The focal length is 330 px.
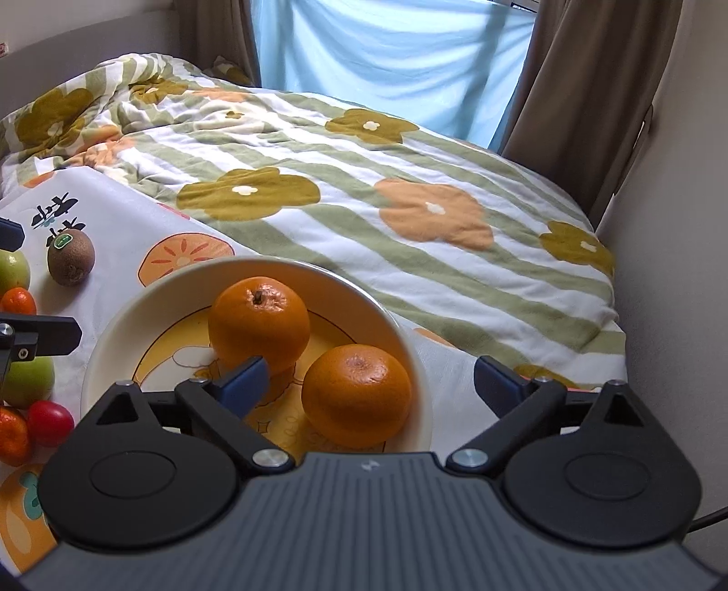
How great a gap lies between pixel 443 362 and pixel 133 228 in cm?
30.9

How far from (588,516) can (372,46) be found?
1.576m

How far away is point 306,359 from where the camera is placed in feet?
0.697

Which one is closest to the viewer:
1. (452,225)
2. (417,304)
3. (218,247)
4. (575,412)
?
(575,412)

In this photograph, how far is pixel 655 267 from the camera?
0.673 m

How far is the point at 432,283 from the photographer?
570mm

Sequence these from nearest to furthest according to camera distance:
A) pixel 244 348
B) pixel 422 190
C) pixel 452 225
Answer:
pixel 244 348, pixel 452 225, pixel 422 190

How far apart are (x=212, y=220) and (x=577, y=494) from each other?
0.619 meters

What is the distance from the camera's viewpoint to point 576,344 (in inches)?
19.88

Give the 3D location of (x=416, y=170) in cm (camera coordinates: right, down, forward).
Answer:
(12.8, -28.7, 85.6)

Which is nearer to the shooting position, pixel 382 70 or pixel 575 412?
pixel 575 412

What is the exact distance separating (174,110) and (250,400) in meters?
1.191

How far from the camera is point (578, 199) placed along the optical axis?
1123 mm

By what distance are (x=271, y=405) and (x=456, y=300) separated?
413mm

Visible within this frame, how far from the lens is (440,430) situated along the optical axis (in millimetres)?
199

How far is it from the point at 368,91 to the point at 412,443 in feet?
4.930

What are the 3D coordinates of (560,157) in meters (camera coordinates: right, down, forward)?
(0.738, -0.465, 1.088)

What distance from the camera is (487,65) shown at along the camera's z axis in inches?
44.09

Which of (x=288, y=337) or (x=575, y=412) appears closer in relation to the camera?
(x=575, y=412)

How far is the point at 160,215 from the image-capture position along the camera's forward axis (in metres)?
0.297

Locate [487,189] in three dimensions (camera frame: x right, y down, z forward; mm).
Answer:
(320, -241, 852)

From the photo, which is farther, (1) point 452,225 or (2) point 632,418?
(1) point 452,225

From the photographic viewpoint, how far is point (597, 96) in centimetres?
88.1
